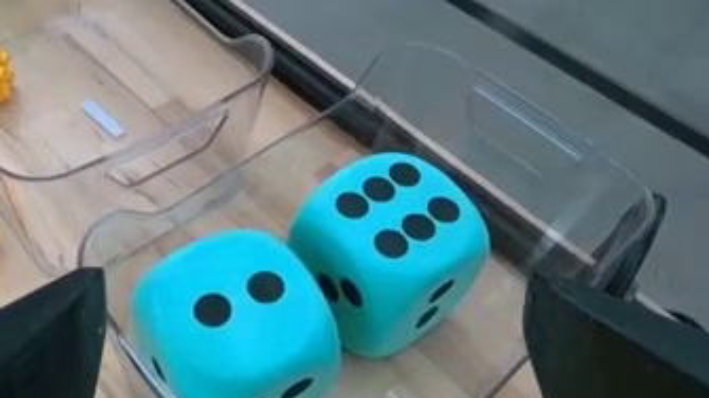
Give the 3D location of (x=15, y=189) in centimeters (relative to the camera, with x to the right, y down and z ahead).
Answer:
(-22.3, -0.6, 42.6)

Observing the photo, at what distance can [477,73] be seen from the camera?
41.1cm

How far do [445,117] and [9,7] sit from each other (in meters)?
0.370

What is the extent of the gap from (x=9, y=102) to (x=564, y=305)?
0.471m

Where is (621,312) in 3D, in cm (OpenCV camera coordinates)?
(3.4, 1.5, 9.5)

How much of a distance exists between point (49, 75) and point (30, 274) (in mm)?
178

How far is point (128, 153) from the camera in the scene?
348mm

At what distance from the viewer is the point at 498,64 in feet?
7.019

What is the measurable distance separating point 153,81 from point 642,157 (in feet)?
5.648

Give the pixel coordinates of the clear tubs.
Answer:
(106, 73)

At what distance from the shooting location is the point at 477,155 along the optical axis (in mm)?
445

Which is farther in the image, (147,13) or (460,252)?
(147,13)

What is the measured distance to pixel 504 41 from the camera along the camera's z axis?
7.273ft

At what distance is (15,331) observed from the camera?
3.00 inches

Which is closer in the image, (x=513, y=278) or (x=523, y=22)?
(x=513, y=278)

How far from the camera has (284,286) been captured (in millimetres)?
322

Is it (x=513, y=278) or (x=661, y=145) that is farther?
(x=661, y=145)

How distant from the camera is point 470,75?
1.358ft
